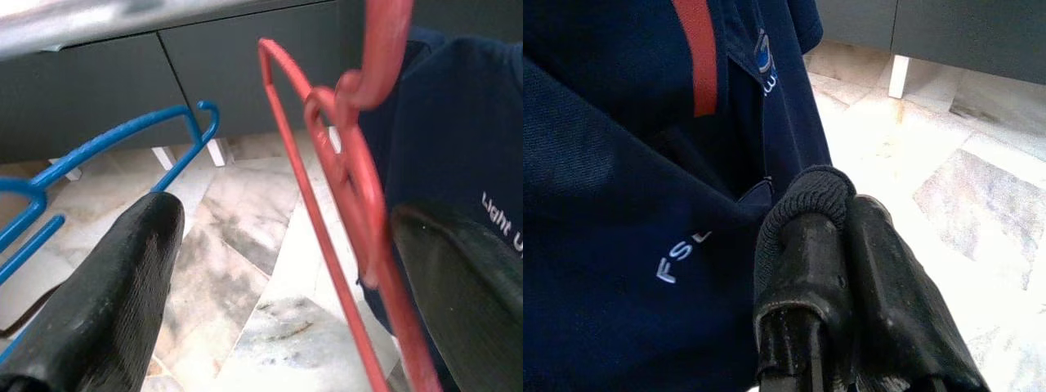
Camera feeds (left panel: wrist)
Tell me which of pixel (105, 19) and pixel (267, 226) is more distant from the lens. pixel (267, 226)
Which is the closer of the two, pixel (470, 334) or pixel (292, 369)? pixel (470, 334)
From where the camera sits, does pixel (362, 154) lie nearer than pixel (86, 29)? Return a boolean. true
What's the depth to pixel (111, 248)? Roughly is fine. 7 centimeters
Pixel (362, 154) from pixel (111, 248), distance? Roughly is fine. 8 centimeters
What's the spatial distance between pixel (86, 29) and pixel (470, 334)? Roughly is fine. 88 centimeters
